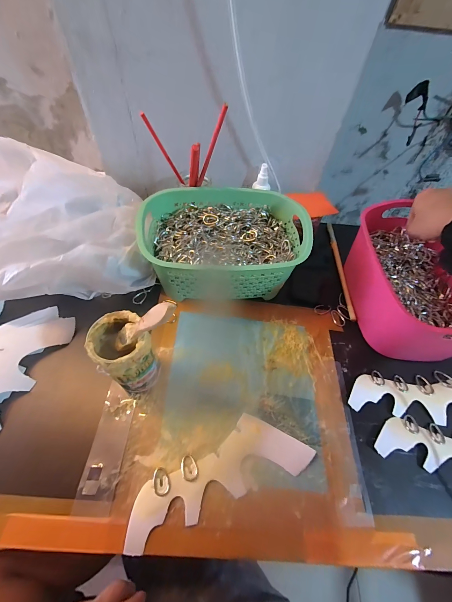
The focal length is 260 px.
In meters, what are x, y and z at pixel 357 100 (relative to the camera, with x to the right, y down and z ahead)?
(0.274, -0.417, 0.539)

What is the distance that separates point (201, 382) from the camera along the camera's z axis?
0.39m

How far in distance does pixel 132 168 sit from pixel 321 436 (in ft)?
1.98

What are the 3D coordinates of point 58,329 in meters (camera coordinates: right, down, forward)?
(-0.268, 0.045, 0.413)

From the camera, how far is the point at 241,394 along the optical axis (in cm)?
38.2

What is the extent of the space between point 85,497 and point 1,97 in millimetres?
770

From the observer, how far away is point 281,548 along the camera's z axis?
29.3 cm

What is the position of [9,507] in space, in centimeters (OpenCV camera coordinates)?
(-25.0, 23.9, 29.9)

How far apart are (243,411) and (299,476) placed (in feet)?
0.34

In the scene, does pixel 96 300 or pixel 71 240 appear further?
pixel 96 300

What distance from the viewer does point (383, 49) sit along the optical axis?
470 millimetres

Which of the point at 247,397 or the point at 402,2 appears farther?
the point at 402,2

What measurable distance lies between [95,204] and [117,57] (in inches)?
8.92

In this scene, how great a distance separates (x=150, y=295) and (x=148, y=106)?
33.5cm

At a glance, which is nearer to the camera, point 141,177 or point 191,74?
point 191,74

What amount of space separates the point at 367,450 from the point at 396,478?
44 millimetres

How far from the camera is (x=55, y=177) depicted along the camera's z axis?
1.248ft

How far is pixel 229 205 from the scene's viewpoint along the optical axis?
0.51 meters

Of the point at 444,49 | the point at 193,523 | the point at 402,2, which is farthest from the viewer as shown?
the point at 444,49

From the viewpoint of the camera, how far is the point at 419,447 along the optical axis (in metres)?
0.35

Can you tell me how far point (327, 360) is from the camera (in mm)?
425

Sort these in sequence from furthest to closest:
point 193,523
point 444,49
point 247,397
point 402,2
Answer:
1. point 444,49
2. point 402,2
3. point 247,397
4. point 193,523

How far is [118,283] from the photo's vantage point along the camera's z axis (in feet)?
1.40
